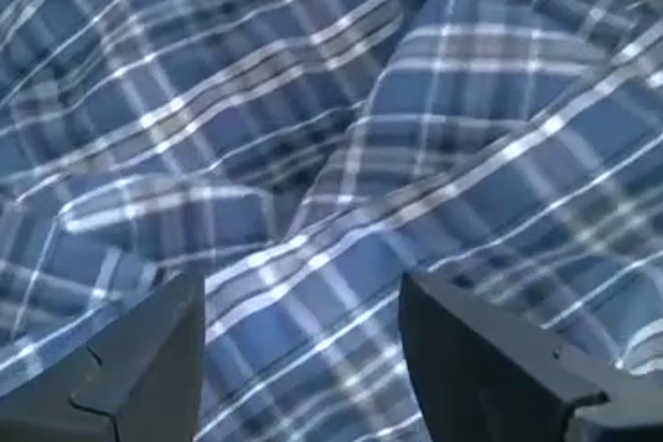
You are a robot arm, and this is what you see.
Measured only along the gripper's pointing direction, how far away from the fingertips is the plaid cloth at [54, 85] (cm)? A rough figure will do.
approx. 22 cm
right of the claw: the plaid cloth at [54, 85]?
no
